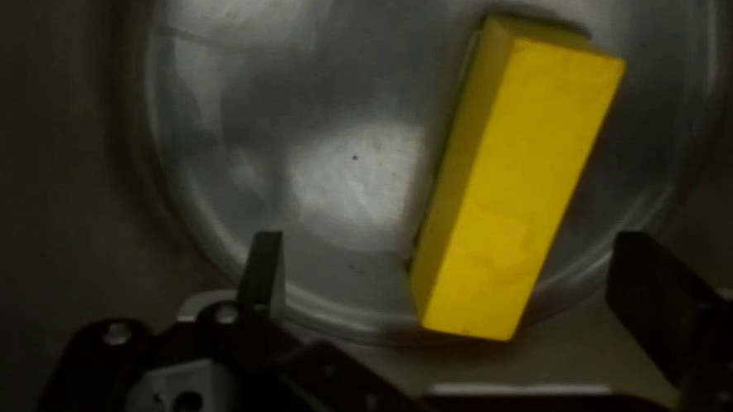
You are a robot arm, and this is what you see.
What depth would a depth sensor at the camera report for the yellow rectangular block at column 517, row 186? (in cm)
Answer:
Roughly 14.9 cm from the viewpoint.
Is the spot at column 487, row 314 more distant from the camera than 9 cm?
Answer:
Yes
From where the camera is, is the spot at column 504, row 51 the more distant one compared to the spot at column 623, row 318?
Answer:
No
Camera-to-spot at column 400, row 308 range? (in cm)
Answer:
I'd say 19.9 cm.
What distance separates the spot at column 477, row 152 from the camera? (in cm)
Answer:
It's roughly 14.5 cm from the lens.
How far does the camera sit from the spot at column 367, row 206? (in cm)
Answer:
That's 18.1 cm.
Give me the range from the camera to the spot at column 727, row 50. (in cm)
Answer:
Approximately 15.5 cm.
